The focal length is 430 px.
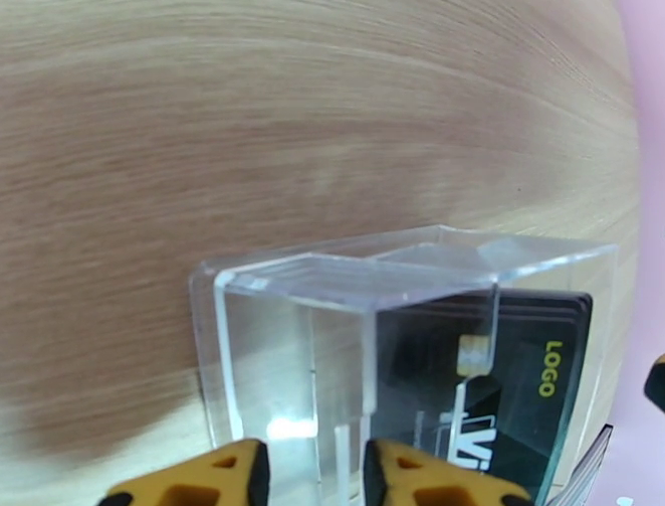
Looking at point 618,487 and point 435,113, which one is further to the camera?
point 618,487

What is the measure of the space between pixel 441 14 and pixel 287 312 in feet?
0.414

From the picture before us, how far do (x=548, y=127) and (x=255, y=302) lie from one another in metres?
0.191

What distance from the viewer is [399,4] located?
0.130 m

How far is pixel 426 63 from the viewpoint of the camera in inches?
5.54

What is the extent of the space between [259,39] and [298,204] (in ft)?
0.154

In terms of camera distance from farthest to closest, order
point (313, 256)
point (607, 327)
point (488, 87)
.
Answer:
1. point (607, 327)
2. point (488, 87)
3. point (313, 256)

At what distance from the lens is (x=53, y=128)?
0.244 ft

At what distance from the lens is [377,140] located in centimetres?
13.0

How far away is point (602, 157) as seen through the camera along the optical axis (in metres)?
0.276

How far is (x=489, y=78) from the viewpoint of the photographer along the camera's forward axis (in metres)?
0.166

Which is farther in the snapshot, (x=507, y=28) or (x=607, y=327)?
(x=607, y=327)

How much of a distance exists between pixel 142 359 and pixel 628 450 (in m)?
0.704

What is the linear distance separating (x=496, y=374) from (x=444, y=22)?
0.427 ft

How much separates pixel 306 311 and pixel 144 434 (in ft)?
0.190

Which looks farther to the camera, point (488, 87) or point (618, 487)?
point (618, 487)

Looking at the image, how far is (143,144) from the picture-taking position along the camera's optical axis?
8.8 centimetres

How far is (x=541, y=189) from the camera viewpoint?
0.672 ft

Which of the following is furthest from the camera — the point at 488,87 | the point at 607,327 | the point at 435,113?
the point at 607,327

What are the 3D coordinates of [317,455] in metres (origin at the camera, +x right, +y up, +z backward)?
(-0.004, -0.068, -0.132)

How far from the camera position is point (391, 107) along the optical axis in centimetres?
13.2

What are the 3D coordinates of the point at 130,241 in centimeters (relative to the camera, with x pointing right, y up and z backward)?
(-4.6, 0.2, -8.9)

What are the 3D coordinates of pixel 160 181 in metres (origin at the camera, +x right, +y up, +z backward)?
(-0.040, 0.017, -0.092)
